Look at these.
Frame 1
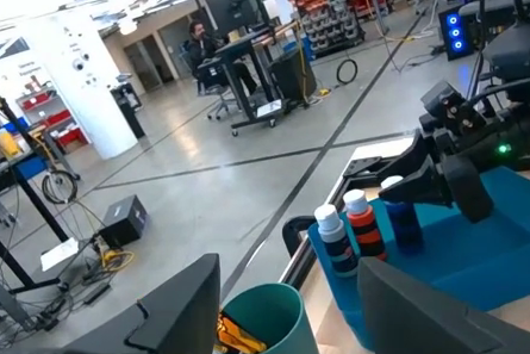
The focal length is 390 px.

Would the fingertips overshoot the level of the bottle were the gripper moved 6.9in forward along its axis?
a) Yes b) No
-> b)
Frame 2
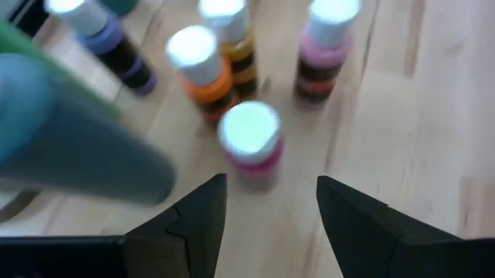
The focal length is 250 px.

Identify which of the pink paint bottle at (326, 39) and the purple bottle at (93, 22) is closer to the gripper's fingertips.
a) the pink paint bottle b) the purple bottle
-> a)
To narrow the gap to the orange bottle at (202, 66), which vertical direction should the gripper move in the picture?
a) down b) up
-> b)
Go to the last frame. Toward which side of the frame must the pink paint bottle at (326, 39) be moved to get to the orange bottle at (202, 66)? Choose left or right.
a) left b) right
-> a)
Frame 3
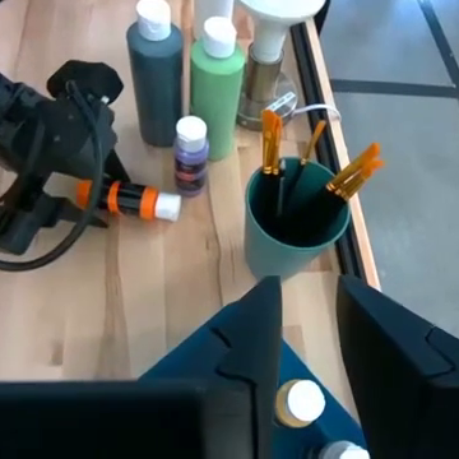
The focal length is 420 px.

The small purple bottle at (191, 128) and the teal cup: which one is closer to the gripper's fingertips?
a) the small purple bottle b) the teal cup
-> b)
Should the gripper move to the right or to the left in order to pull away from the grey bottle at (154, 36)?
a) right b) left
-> a)
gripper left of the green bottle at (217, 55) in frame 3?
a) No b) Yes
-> a)
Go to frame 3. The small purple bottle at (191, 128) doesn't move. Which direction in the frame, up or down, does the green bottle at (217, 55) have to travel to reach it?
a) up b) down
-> b)
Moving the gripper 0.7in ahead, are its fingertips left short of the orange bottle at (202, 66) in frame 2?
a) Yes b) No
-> a)
